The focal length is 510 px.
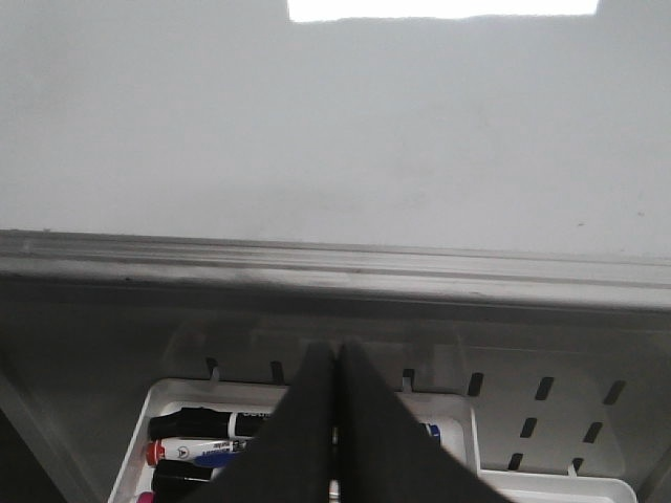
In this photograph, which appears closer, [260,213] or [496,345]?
[260,213]

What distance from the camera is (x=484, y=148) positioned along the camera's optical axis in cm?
20.7

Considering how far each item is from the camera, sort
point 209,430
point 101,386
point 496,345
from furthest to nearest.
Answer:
point 101,386 → point 209,430 → point 496,345

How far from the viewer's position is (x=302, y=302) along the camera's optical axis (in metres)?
0.210

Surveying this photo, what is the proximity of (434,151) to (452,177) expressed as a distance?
0.51 inches

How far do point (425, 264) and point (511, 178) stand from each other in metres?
0.049

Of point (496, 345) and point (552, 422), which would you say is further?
point (552, 422)

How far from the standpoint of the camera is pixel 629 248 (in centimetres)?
20.0

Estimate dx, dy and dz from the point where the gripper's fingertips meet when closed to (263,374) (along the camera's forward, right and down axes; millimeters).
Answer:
(227, -52, 58)

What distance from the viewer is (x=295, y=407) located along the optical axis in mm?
84

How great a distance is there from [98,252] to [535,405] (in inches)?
10.90

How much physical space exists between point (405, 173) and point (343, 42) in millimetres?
60

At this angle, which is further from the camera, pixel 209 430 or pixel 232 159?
pixel 209 430

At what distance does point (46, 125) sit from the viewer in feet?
0.723

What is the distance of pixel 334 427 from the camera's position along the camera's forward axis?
0.092 metres

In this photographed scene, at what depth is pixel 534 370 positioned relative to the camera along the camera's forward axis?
0.309 metres

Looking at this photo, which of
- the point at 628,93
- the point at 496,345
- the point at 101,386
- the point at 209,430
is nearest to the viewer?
the point at 628,93

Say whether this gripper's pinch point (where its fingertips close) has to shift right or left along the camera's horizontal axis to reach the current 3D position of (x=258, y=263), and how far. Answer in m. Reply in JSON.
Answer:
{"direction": "left", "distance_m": 0.033}

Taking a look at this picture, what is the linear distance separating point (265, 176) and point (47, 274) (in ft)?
0.323

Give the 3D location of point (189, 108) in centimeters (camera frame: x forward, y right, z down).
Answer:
(21.7, -6.3, -5.5)

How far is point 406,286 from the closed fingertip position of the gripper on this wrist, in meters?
0.088

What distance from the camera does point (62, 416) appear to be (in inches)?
15.35

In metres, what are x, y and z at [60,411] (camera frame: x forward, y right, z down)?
(0.385, -0.208, 0.127)

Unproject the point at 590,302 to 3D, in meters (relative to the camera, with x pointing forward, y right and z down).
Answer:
(0.196, 0.095, 0.023)

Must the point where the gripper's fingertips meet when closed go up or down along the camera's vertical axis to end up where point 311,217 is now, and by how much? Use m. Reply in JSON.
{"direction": "up", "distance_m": 0.041}

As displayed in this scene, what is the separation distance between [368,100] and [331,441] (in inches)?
6.23

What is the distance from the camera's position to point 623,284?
19.6 cm
